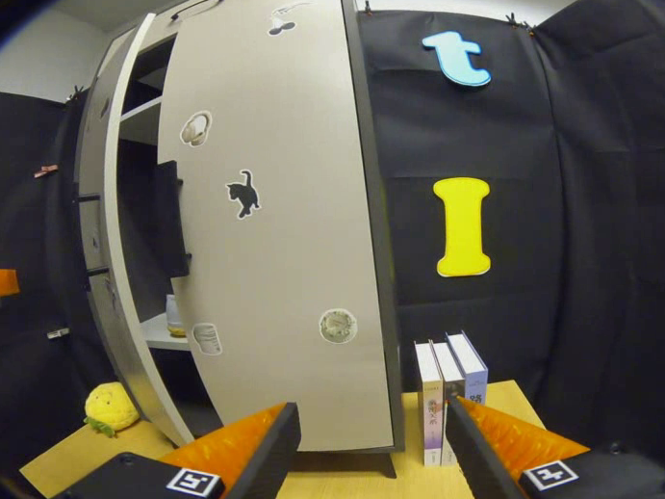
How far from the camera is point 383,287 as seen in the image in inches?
13.40

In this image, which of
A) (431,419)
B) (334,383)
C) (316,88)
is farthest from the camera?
(431,419)

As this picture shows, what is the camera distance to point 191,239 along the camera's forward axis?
1.151ft

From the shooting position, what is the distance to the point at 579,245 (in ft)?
2.279

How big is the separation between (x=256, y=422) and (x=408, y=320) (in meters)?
0.707

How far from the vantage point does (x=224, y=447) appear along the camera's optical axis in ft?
0.295

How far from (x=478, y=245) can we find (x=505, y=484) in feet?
2.559

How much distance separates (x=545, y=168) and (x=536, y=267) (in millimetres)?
349

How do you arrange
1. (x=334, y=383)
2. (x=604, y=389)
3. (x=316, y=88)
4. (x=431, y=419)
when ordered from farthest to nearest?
(x=604, y=389)
(x=431, y=419)
(x=334, y=383)
(x=316, y=88)

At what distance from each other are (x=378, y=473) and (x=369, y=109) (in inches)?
25.37

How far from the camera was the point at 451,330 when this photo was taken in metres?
0.773

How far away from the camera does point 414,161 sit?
72.8 cm

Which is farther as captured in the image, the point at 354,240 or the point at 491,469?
the point at 354,240

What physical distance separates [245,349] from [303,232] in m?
0.183

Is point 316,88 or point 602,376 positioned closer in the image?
point 316,88

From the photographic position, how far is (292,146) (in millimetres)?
327

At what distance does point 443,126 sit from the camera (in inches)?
28.42

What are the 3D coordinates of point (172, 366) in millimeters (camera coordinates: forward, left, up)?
(602, 384, -299)

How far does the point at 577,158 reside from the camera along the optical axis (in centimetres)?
66.6

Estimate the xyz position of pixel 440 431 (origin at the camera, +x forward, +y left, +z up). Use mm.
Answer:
(406, -173, -344)

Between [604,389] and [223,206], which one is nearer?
[223,206]

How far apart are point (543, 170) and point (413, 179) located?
0.431m

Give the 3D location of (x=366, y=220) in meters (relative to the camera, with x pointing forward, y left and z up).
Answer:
(0.331, -0.036, 0.036)
